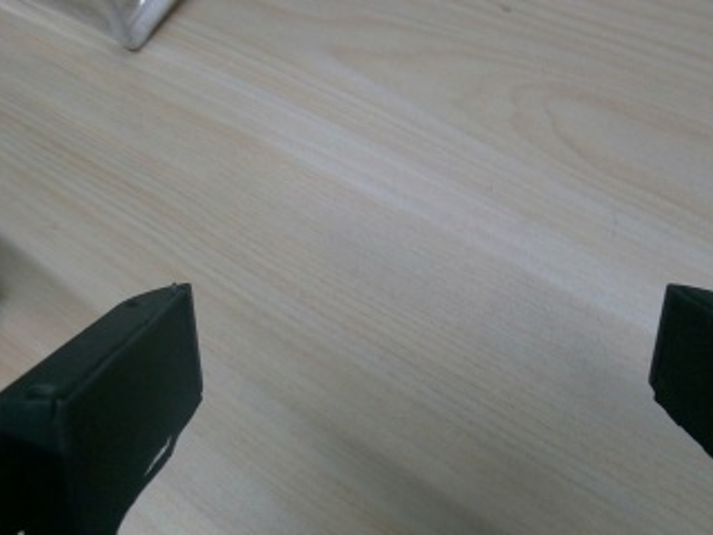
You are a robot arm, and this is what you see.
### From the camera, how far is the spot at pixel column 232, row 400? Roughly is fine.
The depth of the spot at pixel column 232, row 400 is 14 centimetres.

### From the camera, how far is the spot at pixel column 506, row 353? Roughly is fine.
The depth of the spot at pixel column 506, row 353 is 14 centimetres.

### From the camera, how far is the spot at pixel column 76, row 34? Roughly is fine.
The depth of the spot at pixel column 76, row 34 is 22 centimetres.

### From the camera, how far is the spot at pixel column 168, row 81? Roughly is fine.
The depth of the spot at pixel column 168, row 81 is 20 centimetres.

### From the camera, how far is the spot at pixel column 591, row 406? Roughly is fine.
The depth of the spot at pixel column 591, row 406 is 13 centimetres.

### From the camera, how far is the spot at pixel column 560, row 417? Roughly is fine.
The depth of the spot at pixel column 560, row 417 is 13 centimetres.

